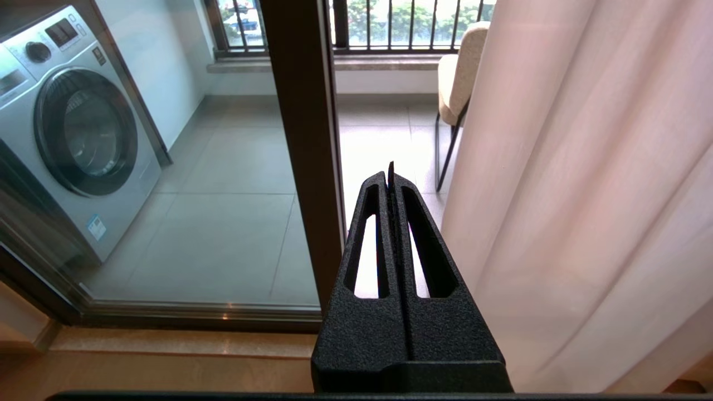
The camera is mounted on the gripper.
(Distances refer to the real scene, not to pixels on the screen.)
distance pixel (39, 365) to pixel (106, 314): 0.24 m
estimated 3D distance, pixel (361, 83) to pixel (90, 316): 1.83 m
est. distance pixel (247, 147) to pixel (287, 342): 0.76 m
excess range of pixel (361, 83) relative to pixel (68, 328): 0.95 m
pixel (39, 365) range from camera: 1.22 m
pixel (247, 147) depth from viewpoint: 0.72 m
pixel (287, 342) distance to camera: 1.22 m
